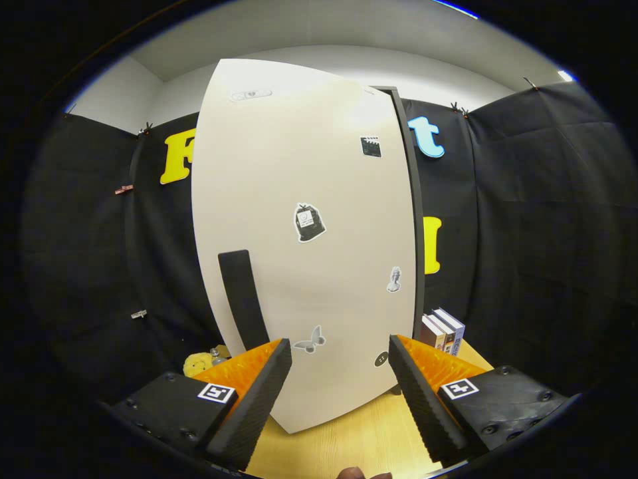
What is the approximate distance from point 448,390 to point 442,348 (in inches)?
22.31

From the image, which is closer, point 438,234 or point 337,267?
point 337,267

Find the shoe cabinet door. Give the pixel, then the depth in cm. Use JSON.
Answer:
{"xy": [333, 293], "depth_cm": 27.3}

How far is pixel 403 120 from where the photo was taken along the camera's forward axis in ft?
1.08

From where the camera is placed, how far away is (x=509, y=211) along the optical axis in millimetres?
638

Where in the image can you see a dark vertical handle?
[243,299]

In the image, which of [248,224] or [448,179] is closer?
[248,224]

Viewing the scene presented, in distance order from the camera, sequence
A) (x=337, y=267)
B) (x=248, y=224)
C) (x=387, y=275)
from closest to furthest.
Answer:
(x=248, y=224) < (x=337, y=267) < (x=387, y=275)

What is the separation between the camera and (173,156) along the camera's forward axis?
81.6 centimetres

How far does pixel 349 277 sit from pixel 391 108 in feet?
1.17

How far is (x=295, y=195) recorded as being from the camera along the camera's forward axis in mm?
245

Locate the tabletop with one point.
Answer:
[345, 439]

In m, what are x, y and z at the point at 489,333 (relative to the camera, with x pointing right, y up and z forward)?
(0.798, -0.508, 0.701)

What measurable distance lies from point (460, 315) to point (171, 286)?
1.39 m

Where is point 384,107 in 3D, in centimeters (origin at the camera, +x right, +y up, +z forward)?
(11.2, 27.9, 31.5)

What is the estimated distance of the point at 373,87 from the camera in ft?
1.05

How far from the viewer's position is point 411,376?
0.279ft

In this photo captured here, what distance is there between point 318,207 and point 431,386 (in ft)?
0.76

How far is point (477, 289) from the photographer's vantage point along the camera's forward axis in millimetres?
801

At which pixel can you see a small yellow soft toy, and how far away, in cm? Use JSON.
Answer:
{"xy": [198, 364], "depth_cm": 53.2}

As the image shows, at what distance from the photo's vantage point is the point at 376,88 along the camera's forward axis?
12.63 inches
